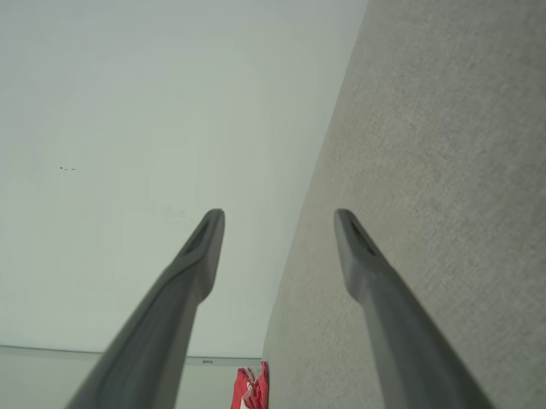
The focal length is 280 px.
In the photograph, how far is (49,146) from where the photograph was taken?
1.875 feet

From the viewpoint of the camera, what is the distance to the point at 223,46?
0.502 m

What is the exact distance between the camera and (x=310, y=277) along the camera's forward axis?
1.169ft

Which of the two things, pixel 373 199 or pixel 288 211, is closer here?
pixel 373 199

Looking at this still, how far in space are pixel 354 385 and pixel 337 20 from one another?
0.551 meters

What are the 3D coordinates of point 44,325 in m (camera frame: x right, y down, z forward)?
(-0.732, 0.390, 0.872)

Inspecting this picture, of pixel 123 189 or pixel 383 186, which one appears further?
pixel 123 189

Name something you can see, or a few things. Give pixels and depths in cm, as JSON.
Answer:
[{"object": "garment", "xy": [252, 389], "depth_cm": 59.1}]

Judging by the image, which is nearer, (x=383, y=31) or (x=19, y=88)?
(x=383, y=31)

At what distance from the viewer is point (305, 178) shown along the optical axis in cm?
65.9

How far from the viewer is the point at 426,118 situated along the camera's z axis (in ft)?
0.573

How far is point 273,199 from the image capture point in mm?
688

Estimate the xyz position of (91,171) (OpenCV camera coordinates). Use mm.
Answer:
(-401, -73, 611)

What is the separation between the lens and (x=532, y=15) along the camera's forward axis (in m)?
0.114

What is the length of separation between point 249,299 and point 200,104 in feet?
1.950

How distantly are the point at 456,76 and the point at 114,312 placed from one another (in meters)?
1.008

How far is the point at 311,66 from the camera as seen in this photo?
0.528m

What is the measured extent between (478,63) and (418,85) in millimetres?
46
